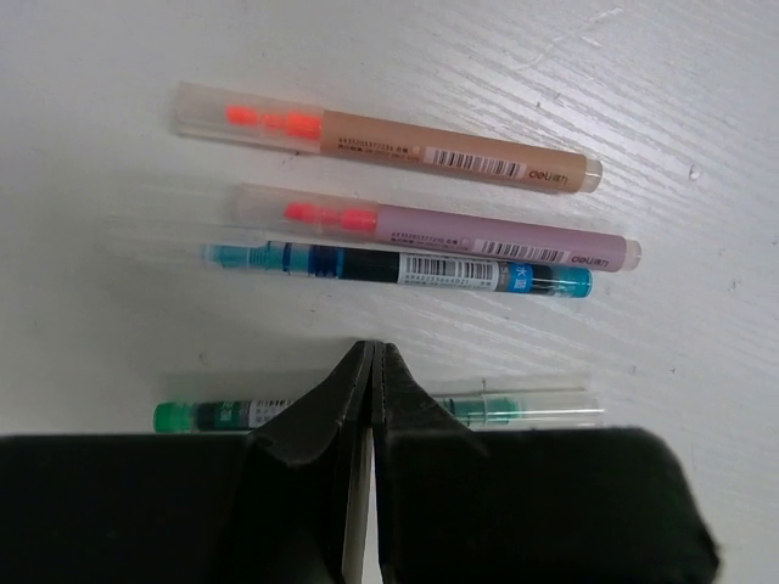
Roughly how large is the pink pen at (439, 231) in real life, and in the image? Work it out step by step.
Physical span ≈ 12.3 cm
Opposite edges: (236, 203), (639, 259)
Apparent span = √((639 − 236)² + (259 − 203)²) = 407 px
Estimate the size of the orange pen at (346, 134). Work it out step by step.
Physical span ≈ 12.5 cm
Opposite edges: (174, 106), (600, 177)
Apparent span = √((600 − 174)² + (177 − 106)²) = 432 px
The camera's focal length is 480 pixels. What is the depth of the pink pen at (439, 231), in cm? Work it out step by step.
Distance = focal length × physical span ÷ apparent span = 480 × 12.3 ÷ 407 = 14.5 cm
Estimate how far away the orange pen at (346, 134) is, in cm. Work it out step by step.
Distance = focal length × physical span ÷ apparent span = 480 × 12.5 ÷ 432 = 13.9 cm
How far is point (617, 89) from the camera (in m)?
0.14
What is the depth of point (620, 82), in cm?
13.9
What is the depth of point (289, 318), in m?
0.15
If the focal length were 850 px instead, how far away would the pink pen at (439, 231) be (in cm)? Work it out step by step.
Distance = focal length × physical span ÷ apparent span = 850 × 12.3 ÷ 407 = 25.7 cm
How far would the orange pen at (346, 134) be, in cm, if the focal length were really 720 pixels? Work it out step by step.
Distance = focal length × physical span ÷ apparent span = 720 × 12.5 ÷ 432 = 20.8 cm
